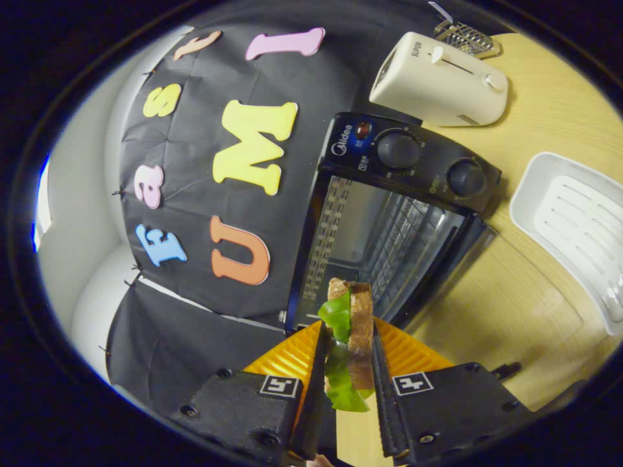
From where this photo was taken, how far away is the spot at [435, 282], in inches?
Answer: 9.1
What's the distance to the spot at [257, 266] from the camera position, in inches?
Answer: 33.7
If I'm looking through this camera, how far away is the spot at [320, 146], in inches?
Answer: 23.5
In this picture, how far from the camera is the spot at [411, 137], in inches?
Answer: 5.6
